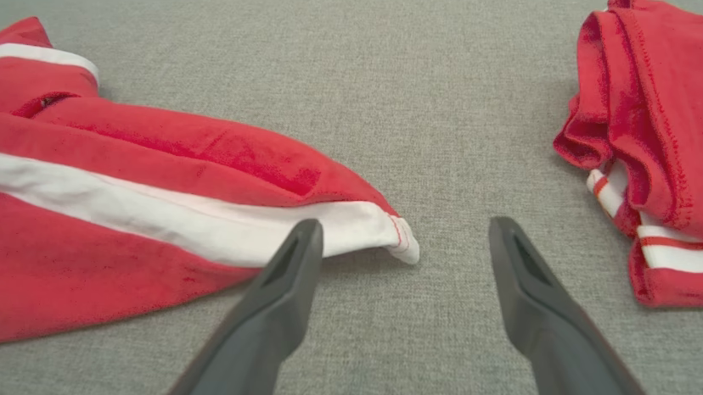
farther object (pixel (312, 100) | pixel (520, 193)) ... Pixel (312, 100).
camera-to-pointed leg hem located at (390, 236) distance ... 15 cm.
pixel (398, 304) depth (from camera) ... 16 cm.
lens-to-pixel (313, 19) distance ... 31 cm.
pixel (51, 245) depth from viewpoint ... 17 cm.
